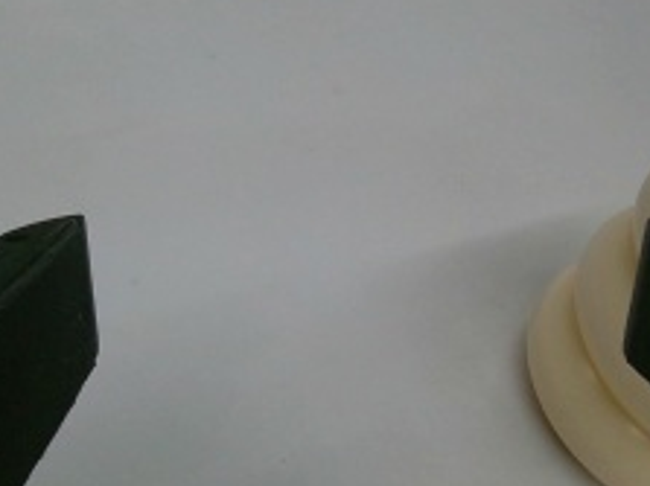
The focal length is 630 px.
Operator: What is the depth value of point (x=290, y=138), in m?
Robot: 0.286 meters.
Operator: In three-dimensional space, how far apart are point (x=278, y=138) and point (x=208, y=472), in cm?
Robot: 15.2 centimeters.
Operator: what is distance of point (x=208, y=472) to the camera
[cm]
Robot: 18.5 centimeters.
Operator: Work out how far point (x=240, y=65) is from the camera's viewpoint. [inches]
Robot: 12.2 inches.
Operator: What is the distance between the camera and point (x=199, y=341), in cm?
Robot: 21.0 centimeters.
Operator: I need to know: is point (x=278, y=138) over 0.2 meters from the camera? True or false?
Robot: True.
